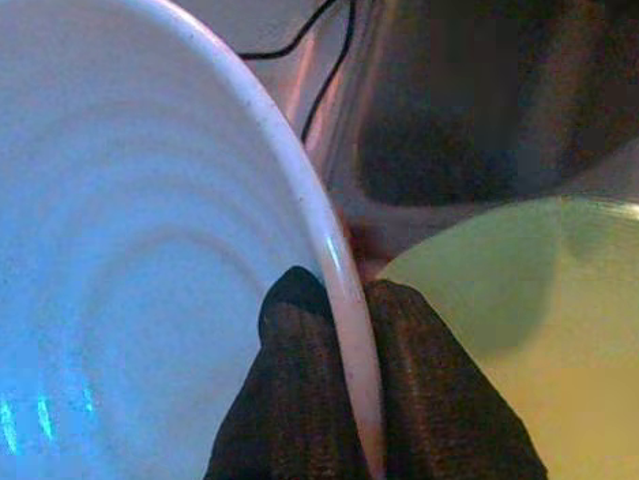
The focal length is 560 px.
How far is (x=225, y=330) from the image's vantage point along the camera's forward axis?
13.2 cm

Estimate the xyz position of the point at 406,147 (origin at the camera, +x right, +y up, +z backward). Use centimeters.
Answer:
(7.1, 7.4, -45.7)

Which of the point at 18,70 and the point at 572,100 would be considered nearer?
the point at 18,70

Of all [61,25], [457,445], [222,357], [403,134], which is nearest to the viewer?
[457,445]

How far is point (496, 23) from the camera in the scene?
481 mm

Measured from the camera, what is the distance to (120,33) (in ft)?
0.319

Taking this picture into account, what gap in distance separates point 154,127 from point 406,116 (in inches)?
14.68

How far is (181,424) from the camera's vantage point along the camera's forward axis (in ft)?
0.463

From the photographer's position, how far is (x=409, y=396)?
0.065m

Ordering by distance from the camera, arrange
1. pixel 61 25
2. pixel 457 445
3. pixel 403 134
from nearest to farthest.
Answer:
pixel 457 445, pixel 61 25, pixel 403 134

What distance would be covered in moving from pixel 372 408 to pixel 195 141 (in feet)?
0.234

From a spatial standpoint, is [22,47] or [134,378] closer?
[22,47]

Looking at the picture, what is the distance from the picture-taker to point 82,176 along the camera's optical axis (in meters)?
0.138

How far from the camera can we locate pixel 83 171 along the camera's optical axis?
0.137 metres

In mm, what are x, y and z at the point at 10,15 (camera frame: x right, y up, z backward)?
(-59, 43, -105)

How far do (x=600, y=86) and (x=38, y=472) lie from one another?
1.557ft

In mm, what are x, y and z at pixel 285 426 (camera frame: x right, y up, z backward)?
(-4, -21, -61)

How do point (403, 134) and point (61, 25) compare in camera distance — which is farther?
point (403, 134)

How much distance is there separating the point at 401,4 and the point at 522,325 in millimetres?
371

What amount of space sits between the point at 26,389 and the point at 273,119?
0.424 ft

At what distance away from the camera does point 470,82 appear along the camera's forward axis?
18.91 inches

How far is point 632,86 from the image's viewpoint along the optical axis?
1.415ft
